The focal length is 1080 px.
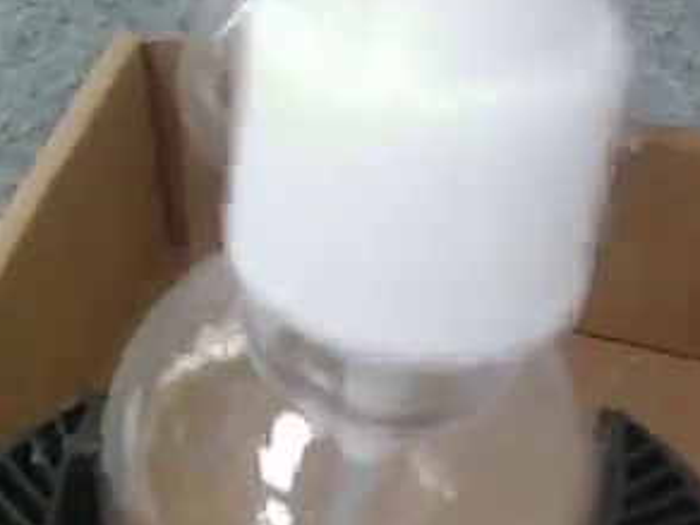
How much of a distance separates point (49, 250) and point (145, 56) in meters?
0.04

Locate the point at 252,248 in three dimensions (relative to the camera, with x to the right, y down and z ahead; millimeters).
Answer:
(-6, -1, 69)

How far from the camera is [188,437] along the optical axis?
90 millimetres

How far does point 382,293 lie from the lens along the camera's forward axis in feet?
0.22

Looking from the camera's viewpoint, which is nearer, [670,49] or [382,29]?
[382,29]

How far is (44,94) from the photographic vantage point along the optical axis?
237 mm

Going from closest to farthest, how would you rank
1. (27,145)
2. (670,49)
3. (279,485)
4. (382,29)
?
(382,29), (279,485), (27,145), (670,49)

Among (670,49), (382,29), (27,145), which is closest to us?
(382,29)

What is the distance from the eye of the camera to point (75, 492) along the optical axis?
0.10 meters

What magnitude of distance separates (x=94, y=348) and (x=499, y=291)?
128 mm

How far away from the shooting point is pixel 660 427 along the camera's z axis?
0.635 feet

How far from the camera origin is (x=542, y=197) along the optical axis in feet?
0.21

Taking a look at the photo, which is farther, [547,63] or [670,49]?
[670,49]

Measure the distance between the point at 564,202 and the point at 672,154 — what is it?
0.374ft

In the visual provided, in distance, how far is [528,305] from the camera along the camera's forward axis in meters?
0.07

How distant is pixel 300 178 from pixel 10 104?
0.19m

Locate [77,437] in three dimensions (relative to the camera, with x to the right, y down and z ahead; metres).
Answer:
(-0.028, 0.018, 0.108)

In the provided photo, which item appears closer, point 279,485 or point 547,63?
point 547,63

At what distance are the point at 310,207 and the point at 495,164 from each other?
1.1cm

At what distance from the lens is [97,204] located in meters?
0.17

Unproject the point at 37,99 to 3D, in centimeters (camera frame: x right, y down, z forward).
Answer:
(-7.0, -3.6, 23.6)

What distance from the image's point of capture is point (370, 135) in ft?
0.20

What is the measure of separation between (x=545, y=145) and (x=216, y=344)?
0.126ft
